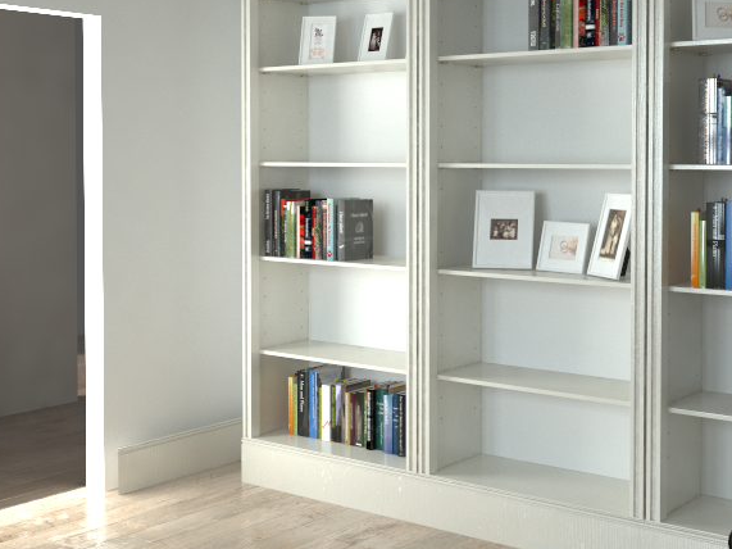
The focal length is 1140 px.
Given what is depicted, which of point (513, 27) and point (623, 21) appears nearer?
point (623, 21)

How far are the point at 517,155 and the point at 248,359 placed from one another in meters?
1.50

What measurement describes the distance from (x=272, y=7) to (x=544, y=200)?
1.53m

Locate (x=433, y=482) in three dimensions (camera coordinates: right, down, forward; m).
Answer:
(0.26, 0.79, 4.41)

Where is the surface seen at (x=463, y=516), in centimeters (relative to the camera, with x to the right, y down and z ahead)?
(37, 90, 432)

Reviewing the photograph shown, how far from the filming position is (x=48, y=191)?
6.58m

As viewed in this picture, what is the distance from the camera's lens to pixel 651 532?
3.80 metres

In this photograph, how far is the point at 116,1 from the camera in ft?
16.0

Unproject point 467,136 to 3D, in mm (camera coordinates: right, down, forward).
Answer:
(404, -551, 4511)

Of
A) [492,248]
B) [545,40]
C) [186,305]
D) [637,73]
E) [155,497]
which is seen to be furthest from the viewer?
[186,305]

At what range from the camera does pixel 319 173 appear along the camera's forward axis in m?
5.19

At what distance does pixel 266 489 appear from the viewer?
16.4ft

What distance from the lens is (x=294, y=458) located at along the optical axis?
16.0 ft

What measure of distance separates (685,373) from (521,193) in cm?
95

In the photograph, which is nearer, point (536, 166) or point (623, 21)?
point (623, 21)

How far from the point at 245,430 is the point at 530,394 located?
130cm

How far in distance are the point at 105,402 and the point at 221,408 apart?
25.8 inches

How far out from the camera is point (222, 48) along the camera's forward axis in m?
5.32

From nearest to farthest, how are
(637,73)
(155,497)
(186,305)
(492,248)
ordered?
(637,73) → (492,248) → (155,497) → (186,305)

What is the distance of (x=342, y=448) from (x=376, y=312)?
604 millimetres

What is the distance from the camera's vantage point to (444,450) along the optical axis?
4.52 metres

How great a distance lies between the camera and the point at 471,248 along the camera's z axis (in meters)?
4.58

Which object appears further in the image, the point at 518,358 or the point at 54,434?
the point at 54,434
